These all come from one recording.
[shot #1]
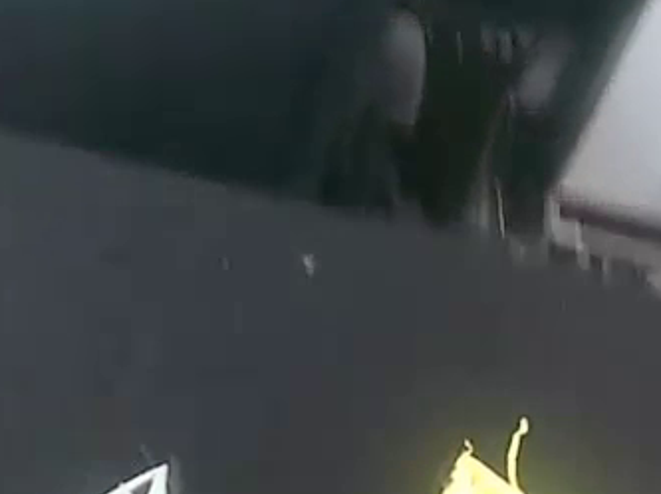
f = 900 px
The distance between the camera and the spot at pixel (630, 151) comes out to 179.9 centimeters.
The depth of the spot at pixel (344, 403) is 38.0 centimeters.
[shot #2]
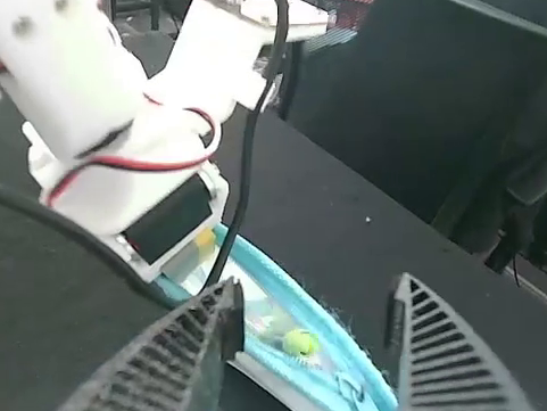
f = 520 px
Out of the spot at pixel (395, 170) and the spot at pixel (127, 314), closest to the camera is the spot at pixel (127, 314).
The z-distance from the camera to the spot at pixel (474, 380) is 9.0 centimeters.
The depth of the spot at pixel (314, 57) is 75.6 centimeters.
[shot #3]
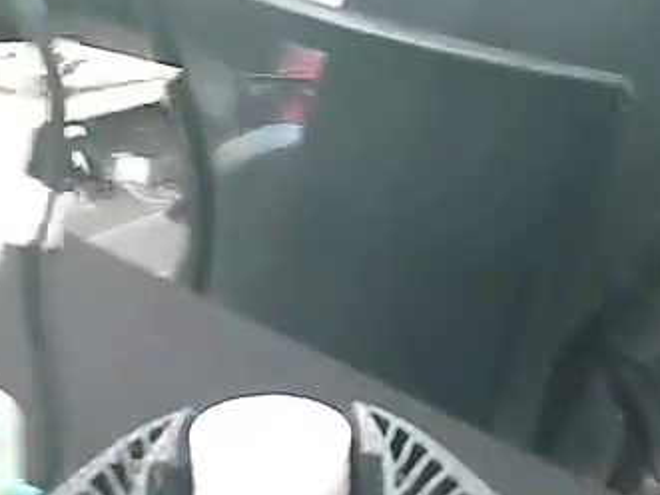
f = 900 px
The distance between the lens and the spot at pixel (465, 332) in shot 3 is 72.7 centimeters.
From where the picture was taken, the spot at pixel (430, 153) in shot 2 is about 71.2 centimeters away.
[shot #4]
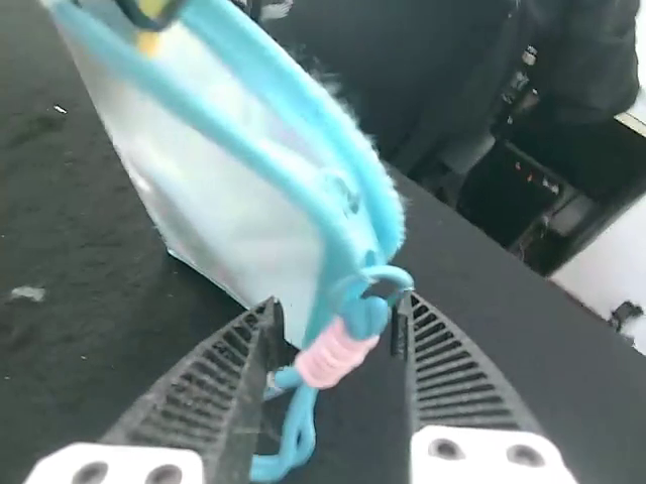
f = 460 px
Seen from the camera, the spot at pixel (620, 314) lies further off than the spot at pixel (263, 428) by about 121.2 centimeters.
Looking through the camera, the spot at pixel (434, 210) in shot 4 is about 46.2 centimeters away.
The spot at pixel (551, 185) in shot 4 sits 127.7 centimeters from the camera.
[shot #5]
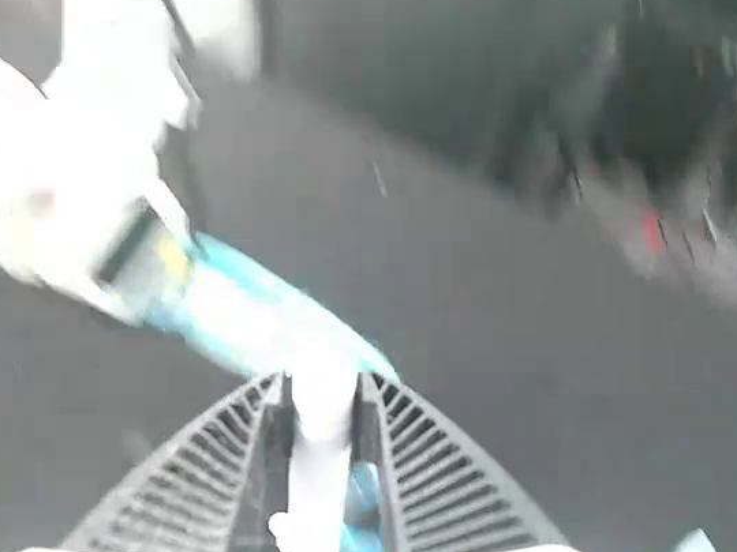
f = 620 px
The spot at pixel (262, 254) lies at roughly 46.6 centimeters from the camera.
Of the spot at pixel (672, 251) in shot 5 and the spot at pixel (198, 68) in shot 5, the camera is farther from the spot at pixel (672, 251) in shot 5.
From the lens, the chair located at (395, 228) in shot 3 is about 71.7 centimeters away.
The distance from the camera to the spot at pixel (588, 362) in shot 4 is 39.6 centimeters.
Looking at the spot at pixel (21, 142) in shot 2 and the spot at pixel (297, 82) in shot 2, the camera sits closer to the spot at pixel (21, 142) in shot 2.
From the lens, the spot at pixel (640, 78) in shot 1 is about 171.6 centimeters away.
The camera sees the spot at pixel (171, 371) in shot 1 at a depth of 37.1 centimeters.
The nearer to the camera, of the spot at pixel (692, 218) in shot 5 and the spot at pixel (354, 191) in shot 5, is the spot at pixel (354, 191) in shot 5.
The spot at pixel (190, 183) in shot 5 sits 49.9 centimeters from the camera.
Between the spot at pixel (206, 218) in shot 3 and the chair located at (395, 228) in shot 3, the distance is 19.0 centimeters.
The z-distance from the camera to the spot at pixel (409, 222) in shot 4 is 43.0 centimeters.
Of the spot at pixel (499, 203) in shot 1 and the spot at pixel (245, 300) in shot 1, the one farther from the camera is the spot at pixel (499, 203) in shot 1.
